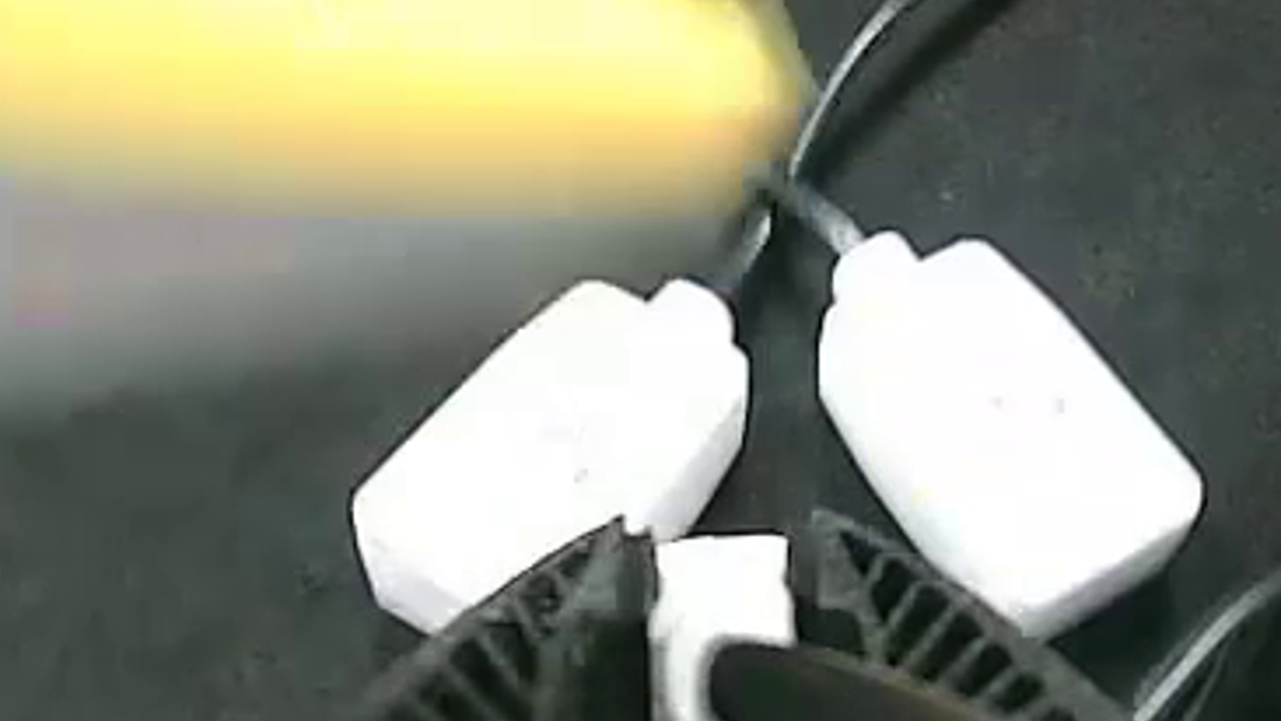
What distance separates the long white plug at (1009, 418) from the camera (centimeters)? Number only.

19.9

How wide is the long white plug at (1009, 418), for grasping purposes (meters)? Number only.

0.034

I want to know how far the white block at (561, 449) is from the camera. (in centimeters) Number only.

19.5

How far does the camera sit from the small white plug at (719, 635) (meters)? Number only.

0.120

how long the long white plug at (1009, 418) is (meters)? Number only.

0.058

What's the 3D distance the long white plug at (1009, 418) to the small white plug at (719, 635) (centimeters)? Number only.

8.5

